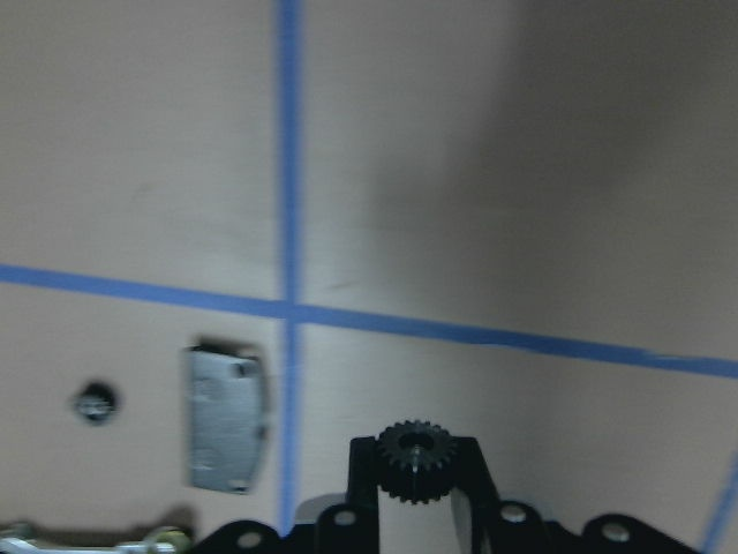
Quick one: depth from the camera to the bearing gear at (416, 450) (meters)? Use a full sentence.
From where the picture was taken, the bearing gear at (416, 450) is about 0.145 meters away.
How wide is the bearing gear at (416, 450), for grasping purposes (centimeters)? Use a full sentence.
The real-world width of the bearing gear at (416, 450) is close to 1.9 centimeters.
